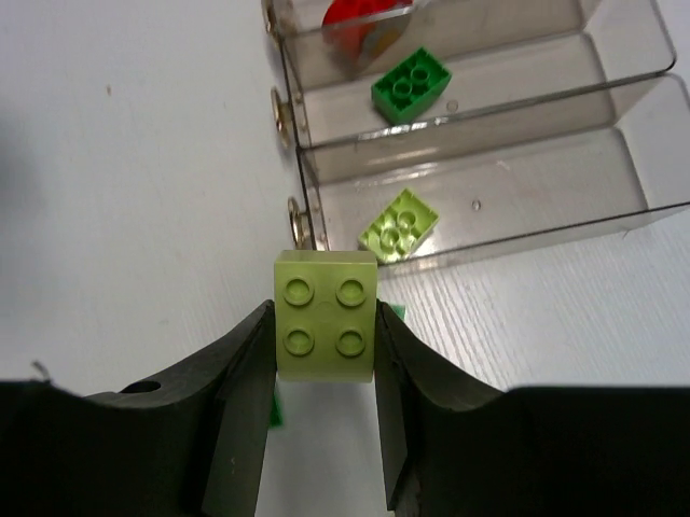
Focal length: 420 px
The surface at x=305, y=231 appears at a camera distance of 27.0 centimeters.
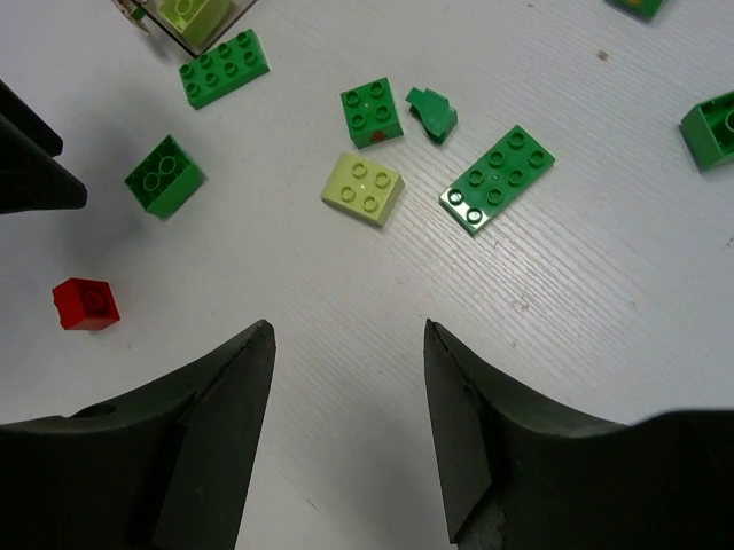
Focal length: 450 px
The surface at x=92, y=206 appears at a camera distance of 34.7 centimeters.
